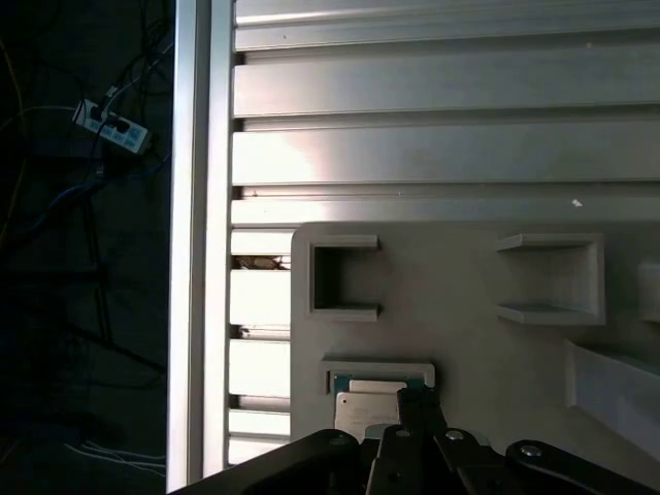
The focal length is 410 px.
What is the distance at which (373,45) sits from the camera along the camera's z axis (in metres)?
0.227

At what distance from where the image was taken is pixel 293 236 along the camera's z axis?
0.226 metres

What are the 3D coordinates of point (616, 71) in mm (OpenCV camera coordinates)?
(149, -95, 209)

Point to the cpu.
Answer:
(363, 407)

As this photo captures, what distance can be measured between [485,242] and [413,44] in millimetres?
116

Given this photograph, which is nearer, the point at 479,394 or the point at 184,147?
the point at 479,394

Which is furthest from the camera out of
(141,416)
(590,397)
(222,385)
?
(141,416)

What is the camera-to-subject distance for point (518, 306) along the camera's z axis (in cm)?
19.3

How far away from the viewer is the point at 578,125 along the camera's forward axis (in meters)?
0.211

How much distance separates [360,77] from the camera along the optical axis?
227 mm

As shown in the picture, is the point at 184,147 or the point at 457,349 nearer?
the point at 457,349

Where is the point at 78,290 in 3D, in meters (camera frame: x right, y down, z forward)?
(-0.714, 0.100, 1.162)

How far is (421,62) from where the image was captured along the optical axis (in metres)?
0.223

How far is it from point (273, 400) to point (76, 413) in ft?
4.010

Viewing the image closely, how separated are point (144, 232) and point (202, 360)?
3.316 ft

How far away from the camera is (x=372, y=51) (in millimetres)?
227

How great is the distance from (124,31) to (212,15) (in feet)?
3.782

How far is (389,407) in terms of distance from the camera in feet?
0.650
